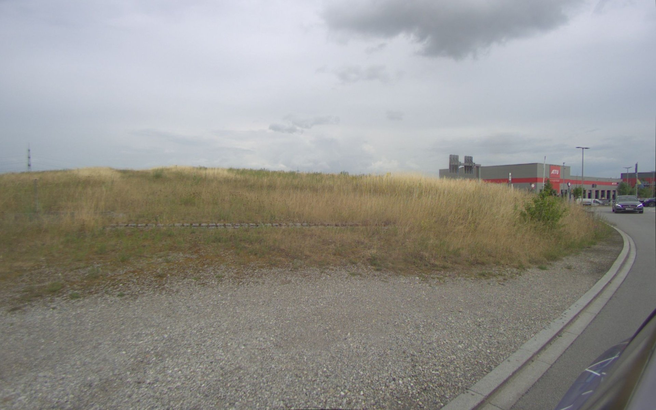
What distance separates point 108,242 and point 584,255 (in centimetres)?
1086

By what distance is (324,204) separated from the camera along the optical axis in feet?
38.7

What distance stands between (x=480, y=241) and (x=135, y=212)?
875 centimetres

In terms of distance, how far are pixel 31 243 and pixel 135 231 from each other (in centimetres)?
155

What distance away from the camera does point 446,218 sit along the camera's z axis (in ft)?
30.4

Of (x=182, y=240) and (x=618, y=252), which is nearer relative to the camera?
(x=182, y=240)

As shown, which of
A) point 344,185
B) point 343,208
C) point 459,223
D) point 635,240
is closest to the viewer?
point 459,223

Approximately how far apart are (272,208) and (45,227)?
596 cm

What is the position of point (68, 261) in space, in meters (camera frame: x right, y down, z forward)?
(-3.62, 0.82, 4.81)

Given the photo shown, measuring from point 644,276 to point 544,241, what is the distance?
8.70ft

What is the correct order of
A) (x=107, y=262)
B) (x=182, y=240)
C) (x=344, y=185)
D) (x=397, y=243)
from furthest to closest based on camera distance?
(x=344, y=185) → (x=397, y=243) → (x=182, y=240) → (x=107, y=262)

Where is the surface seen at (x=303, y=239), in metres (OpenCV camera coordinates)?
(-0.38, 0.70, 6.40)

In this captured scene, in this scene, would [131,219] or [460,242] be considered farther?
[131,219]

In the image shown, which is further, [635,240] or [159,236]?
[635,240]

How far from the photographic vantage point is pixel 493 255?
739 centimetres

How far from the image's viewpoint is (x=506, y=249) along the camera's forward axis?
7926 millimetres

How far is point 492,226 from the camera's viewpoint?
912 centimetres

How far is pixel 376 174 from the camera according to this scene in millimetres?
21564

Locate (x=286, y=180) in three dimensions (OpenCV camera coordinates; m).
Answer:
(-2.29, -1.18, 20.62)

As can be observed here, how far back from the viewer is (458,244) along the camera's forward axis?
7.50 metres

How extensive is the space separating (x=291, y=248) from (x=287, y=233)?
0.93 metres

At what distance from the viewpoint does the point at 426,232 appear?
8433 mm

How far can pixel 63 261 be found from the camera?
4833mm
